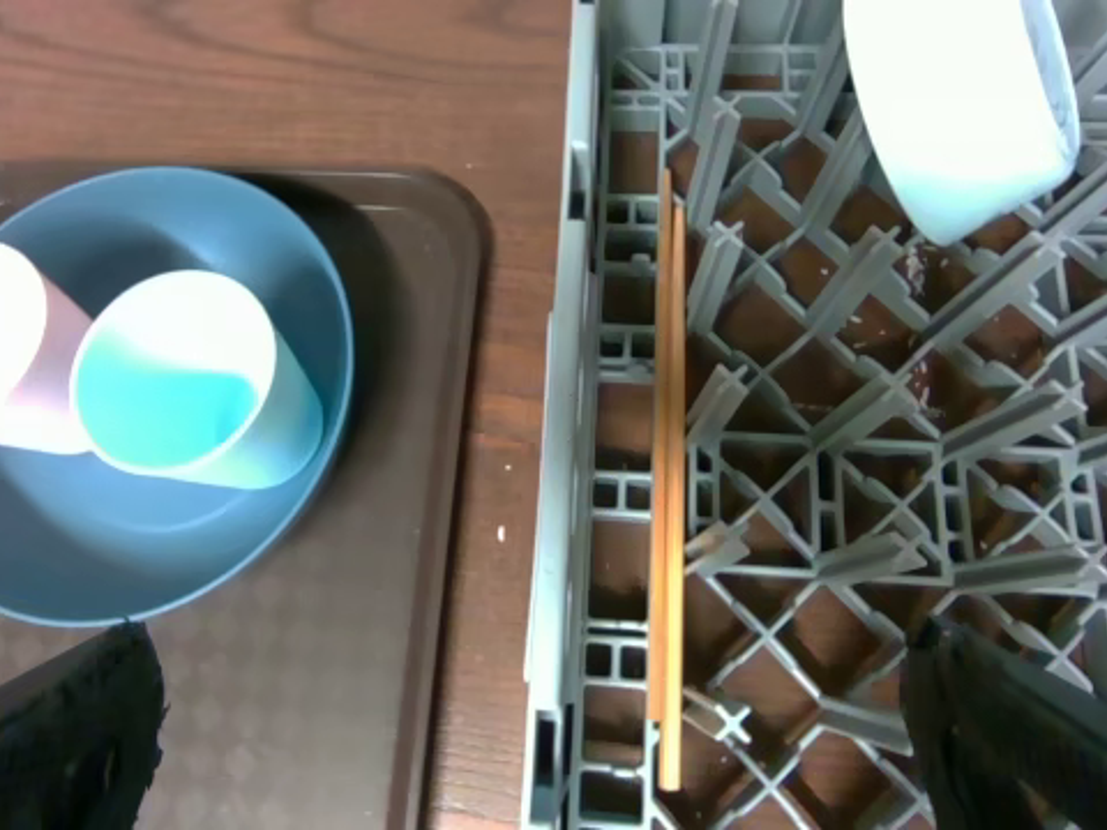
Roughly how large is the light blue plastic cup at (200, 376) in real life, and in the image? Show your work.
True size: about 7.6 cm
Endpoints: (186, 481), (215, 275)
Size in pixels = sqrt((215 - 186)^2 + (481 - 275)^2) = 208 px
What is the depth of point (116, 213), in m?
0.35
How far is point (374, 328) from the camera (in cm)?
36.1
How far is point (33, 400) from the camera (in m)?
0.28
